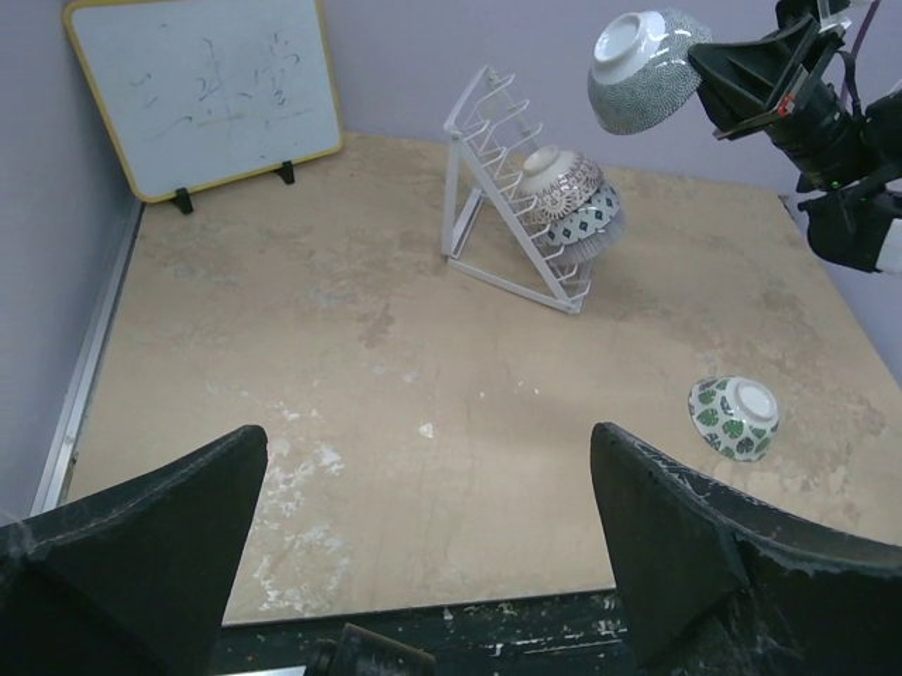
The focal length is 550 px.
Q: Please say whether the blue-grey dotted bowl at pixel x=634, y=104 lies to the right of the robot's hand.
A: Yes.
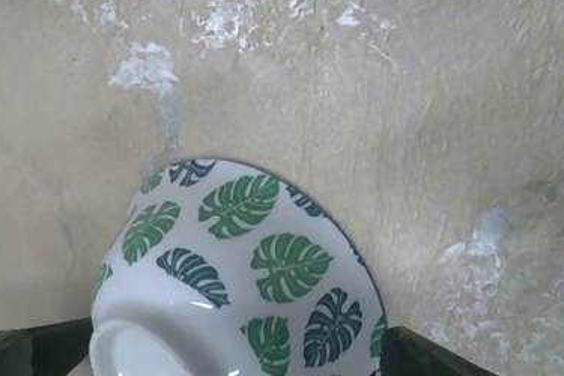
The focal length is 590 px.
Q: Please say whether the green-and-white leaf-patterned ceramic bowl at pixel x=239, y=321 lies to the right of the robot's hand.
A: Yes.
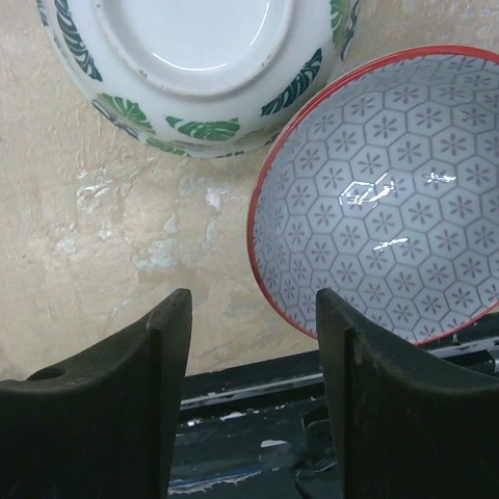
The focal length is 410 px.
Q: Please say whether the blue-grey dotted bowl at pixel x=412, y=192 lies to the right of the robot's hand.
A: Yes.
